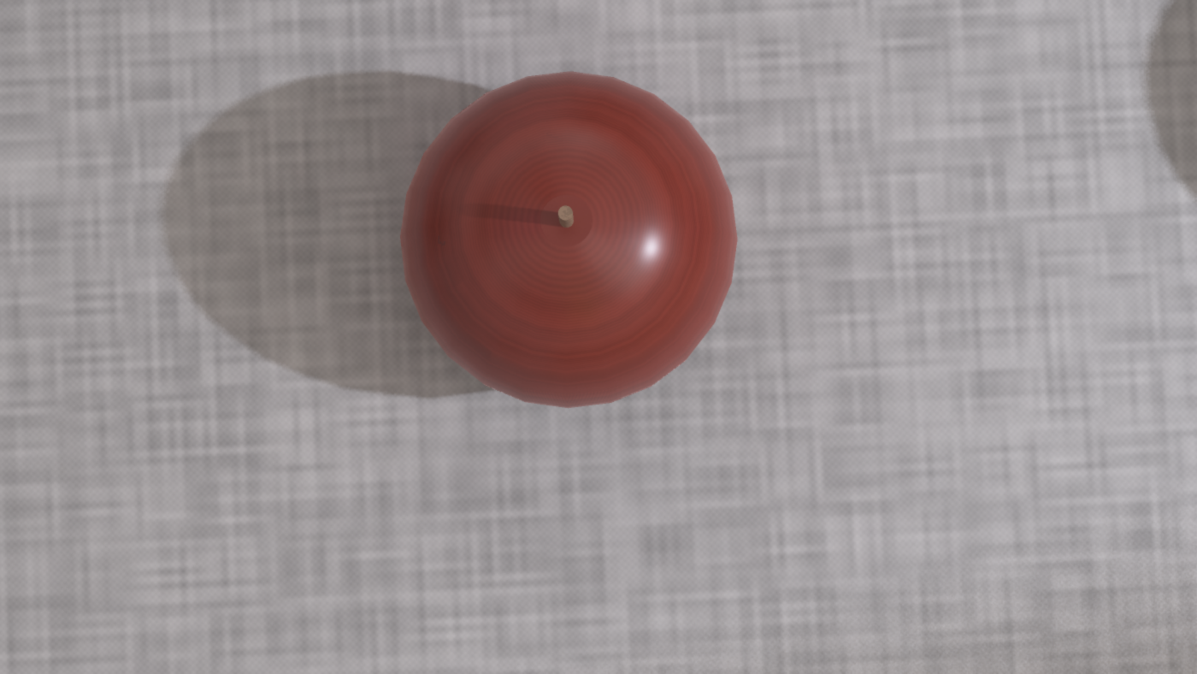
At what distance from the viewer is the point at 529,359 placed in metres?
0.360

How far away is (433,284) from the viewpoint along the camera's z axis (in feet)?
1.191

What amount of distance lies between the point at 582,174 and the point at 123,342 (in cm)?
11.5

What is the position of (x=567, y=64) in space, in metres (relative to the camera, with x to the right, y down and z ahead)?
(-0.006, -0.057, 0.414)

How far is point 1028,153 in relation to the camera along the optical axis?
41.2 cm

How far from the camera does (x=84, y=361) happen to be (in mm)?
409

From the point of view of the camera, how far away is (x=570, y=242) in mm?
351

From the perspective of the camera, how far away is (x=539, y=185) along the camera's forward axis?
353mm

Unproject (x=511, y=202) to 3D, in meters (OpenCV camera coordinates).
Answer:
(-0.015, -0.024, 0.353)

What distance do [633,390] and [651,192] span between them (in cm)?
4.0

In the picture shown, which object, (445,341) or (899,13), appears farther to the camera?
(899,13)

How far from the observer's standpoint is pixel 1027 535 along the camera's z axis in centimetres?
40.7

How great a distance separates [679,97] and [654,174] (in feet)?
0.198

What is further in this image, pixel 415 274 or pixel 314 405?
pixel 314 405

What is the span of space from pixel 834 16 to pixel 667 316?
0.298ft

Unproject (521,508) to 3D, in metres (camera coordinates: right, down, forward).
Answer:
(-0.016, 0.035, 0.407)

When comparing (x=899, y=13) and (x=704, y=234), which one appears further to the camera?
(x=899, y=13)

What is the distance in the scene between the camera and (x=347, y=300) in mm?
410

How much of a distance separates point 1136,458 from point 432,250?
0.154 meters

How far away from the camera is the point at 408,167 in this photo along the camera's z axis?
0.412 meters

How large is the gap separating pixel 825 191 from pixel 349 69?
10.2 centimetres
